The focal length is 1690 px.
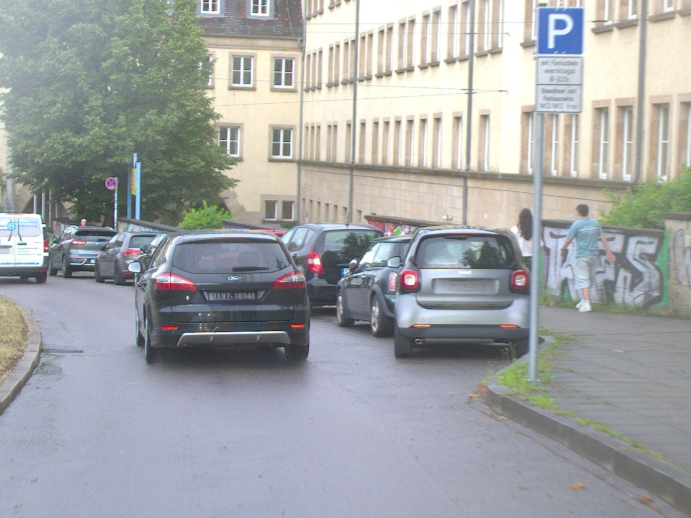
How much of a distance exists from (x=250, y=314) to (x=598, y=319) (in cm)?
791

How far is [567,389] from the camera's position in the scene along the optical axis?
1340 cm

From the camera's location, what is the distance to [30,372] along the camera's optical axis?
16.5 meters

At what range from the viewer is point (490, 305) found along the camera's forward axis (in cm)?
1924

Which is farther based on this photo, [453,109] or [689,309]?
[453,109]

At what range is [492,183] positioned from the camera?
54555mm

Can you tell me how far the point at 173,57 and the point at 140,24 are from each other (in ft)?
7.75

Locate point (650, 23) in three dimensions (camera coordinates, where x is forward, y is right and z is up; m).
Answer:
(40.05, 7.26, 5.57)

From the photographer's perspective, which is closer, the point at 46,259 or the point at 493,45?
the point at 46,259

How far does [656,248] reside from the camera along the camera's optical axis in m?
26.6

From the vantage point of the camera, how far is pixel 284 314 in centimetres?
1756

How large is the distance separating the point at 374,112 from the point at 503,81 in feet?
75.9

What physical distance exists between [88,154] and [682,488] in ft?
187

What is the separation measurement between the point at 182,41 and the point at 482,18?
14.6 metres

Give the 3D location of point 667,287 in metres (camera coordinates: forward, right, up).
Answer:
(26.38, 5.05, -0.45)

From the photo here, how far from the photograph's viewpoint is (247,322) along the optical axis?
17457 millimetres

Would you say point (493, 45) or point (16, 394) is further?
point (493, 45)

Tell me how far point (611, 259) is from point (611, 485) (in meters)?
18.0

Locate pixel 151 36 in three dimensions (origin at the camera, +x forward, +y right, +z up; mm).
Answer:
(66034, -7572, 8649)

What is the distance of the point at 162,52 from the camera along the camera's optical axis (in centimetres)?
6878

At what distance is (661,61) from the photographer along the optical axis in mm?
39198

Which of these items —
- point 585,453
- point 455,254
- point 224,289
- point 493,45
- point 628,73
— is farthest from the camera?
point 493,45

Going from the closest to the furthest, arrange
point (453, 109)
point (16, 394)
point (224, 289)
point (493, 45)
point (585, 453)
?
point (585, 453) < point (16, 394) < point (224, 289) < point (493, 45) < point (453, 109)
